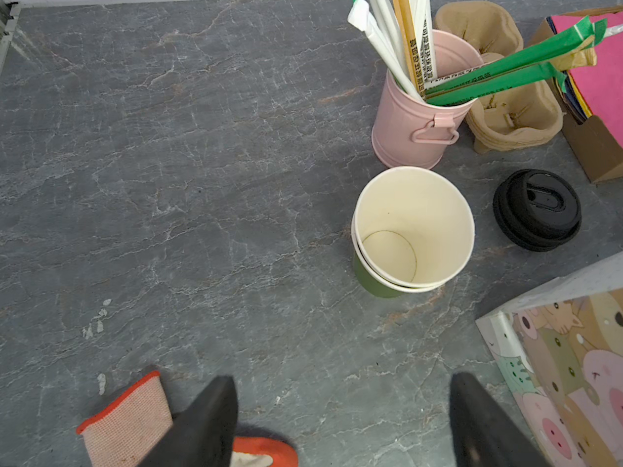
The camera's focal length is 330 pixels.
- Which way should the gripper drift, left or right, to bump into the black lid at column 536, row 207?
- right
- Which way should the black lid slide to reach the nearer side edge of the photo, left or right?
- right
